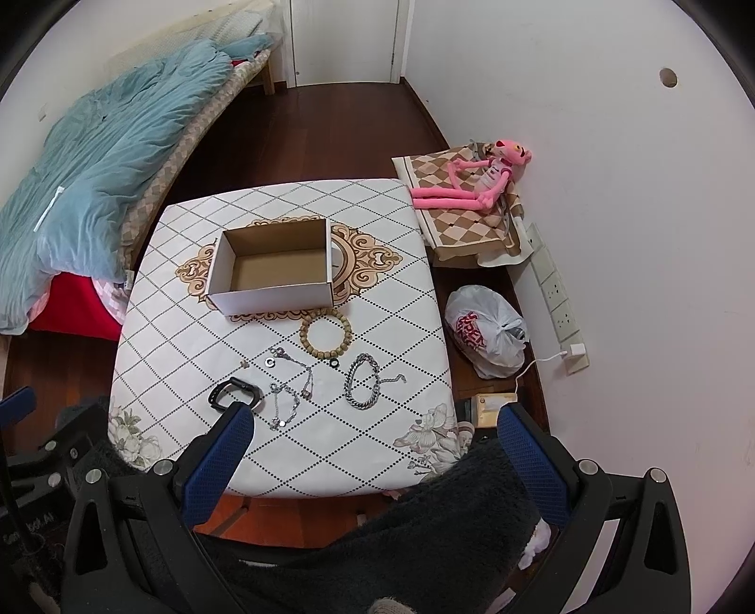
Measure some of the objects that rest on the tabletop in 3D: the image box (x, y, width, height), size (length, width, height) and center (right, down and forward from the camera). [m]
- white cardboard box: [207, 219, 126, 97], [0.188, 0.140, 0.070], [-0.163, -0.062, 0.424] m

